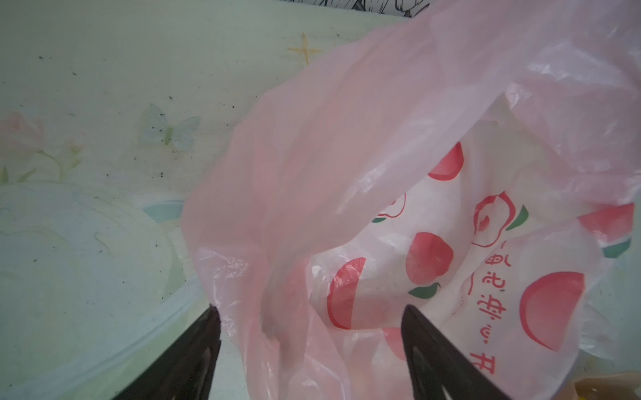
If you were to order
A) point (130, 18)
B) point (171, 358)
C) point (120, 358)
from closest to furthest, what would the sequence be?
1. point (171, 358)
2. point (120, 358)
3. point (130, 18)

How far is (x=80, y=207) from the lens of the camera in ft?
0.556

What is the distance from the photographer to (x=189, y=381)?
0.072 metres

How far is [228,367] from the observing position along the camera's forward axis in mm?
177

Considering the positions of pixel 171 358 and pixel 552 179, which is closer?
pixel 171 358

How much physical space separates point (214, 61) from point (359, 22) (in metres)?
0.168

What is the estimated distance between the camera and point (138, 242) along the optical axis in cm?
17.6

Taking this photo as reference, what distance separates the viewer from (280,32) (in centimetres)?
23.2

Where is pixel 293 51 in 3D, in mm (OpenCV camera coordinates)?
(-21, -138, 233)

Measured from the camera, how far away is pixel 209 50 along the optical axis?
211mm

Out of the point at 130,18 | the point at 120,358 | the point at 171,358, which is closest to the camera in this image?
the point at 171,358

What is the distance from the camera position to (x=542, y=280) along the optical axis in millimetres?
176

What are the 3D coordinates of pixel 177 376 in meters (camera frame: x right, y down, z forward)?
(-0.038, 0.048, 0.063)

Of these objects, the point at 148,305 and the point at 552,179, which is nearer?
the point at 148,305

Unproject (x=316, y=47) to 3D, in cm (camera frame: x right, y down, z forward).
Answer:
(0.3, -14.6, 24.0)

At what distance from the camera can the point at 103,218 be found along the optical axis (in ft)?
0.565

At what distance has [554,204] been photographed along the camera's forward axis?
19.7cm

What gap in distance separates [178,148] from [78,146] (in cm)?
6.9

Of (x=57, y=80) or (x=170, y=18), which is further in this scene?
(x=170, y=18)

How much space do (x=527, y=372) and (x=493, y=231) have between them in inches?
4.96

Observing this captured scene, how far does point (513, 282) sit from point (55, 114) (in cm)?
38.8

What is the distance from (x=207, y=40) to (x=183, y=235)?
0.555 feet

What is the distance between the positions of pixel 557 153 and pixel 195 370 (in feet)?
0.904
